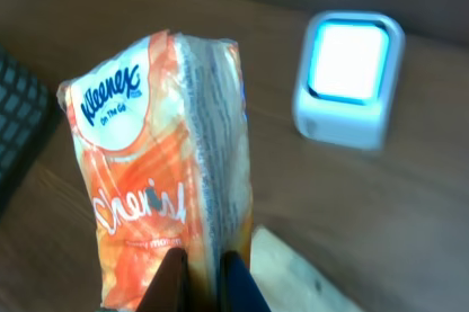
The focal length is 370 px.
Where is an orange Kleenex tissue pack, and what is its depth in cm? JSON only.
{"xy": [153, 107], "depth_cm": 8.9}
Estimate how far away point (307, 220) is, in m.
0.394
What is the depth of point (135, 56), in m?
0.091
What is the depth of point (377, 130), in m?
0.357
